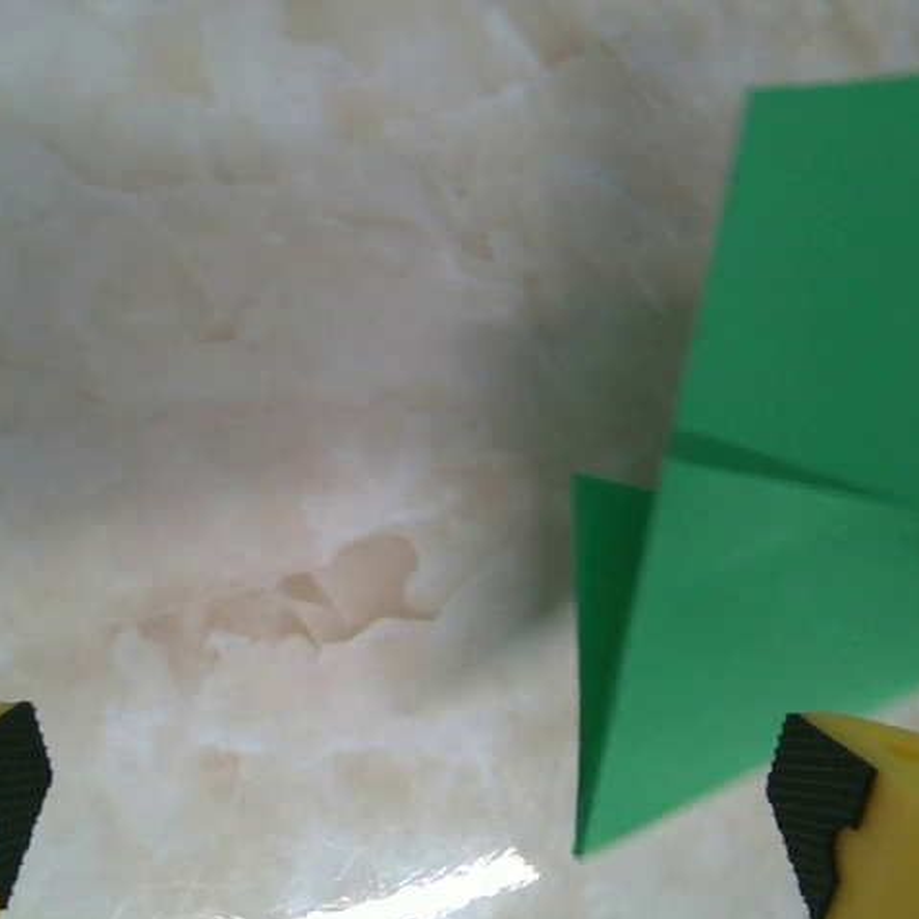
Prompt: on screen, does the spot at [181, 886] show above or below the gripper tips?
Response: below

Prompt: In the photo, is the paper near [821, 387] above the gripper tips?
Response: yes

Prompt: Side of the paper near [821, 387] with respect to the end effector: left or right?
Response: right

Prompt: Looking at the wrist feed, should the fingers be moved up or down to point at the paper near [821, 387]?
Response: up

